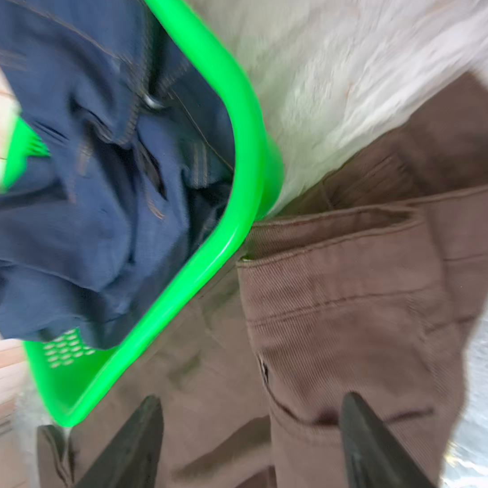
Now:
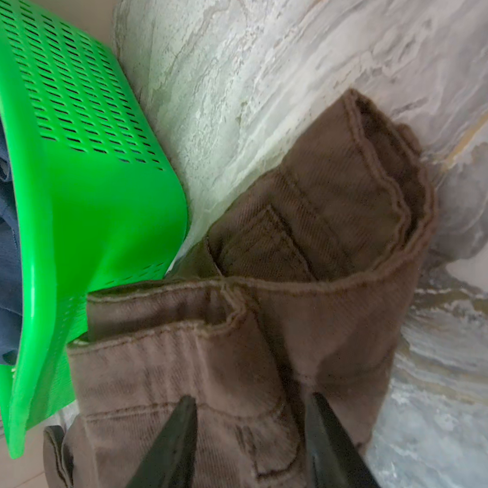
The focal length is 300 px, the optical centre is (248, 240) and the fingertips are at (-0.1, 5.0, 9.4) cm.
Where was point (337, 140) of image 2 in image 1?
[468, 101]
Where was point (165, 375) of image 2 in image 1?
[328, 280]
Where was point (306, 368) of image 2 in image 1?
[459, 252]
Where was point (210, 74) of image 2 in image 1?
[314, 60]
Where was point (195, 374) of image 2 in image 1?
[359, 272]
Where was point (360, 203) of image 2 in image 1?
[484, 143]
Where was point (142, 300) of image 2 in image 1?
[304, 223]
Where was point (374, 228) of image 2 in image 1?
out of view
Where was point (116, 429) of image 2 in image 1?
[285, 327]
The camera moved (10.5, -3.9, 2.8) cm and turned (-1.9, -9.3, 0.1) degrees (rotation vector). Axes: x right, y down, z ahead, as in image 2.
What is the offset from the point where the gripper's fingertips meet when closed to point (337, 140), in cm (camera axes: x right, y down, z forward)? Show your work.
In image 1: (468, 101)
Lens distortion: small
With the camera's turn undone = (468, 101) rotated by (1.9, 9.3, -0.1) degrees = (559, 66)
Shift in x = 559 - 337 = 222 px
Pixels from centre = 559 - 248 = 311 px
Depth = (focal length × move right - pixels from centre × move ahead) / shift = (300 × 10.5 - 311 × 2.8) / 222 = (3150 - 870.8) / 222 = 2279.2 / 222 = 10.3 cm
Right of the camera ≈ 3.0 cm
Down from the camera ≈ -3.2 cm
From the fingertips = (right, down, depth) - fingertips = (3.0, -3.2, 10.3) - (-0.1, 5.0, 9.4) = (3.1, -8.2, 0.9) cm
Would the fingertips close on that exact spot? no
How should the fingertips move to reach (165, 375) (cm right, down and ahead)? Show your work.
In image 1: (328, 280)
Lens distortion: small
With the camera's turn undone = (328, 280) rotated by (1.9, 9.3, -0.1) degrees = (383, 272)
Shift in x = 383 - 165 = 218 px
Pixels from centre = 383 - 248 = 135 px
Depth = (focal length × move right - pixels from centre × move ahead) / shift = (300 × 10.5 - 135 × 2.8) / 218 = (3150 - 378) / 218 = 2772 / 218 = 12.7 cm
Right of the camera ≈ -3.5 cm
Down from the camera ≈ 5.4 cm
From the fingertips = (right, down, depth) - fingertips = (-3.5, 5.4, 12.7) - (-0.1, 5.0, 9.4) = (-3.4, 0.4, 3.3) cm
Would the fingertips close on that exact spot? no
